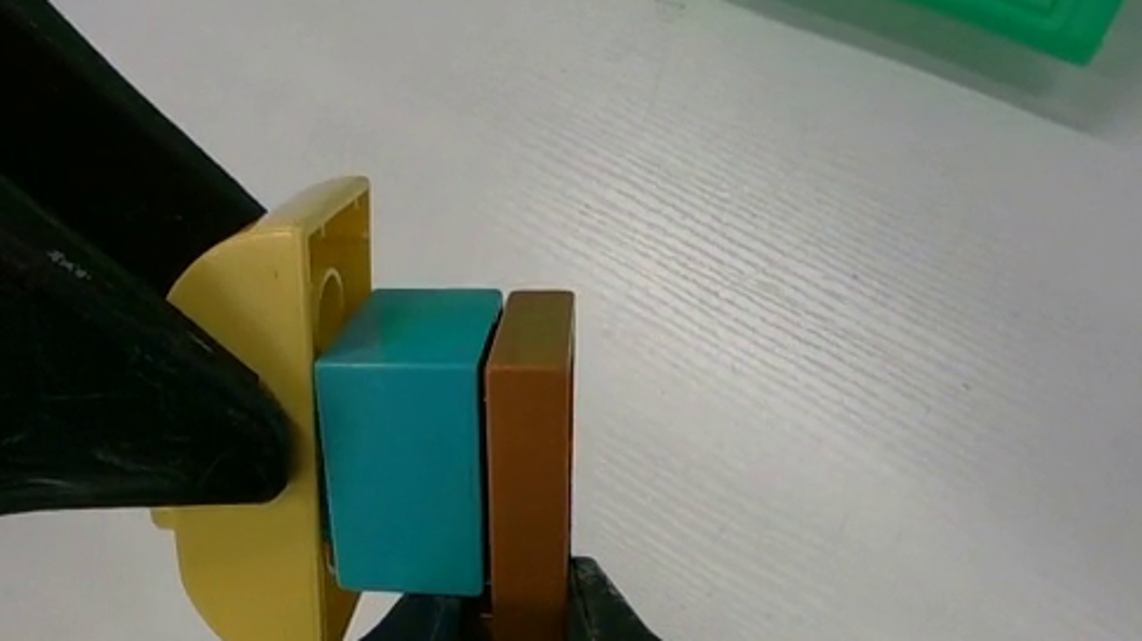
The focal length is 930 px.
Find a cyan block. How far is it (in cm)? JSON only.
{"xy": [398, 376], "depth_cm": 10.8}
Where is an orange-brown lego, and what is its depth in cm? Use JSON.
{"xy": [529, 372], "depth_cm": 10.7}
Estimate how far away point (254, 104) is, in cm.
40.9
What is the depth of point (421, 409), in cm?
10.9
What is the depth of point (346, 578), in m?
0.119
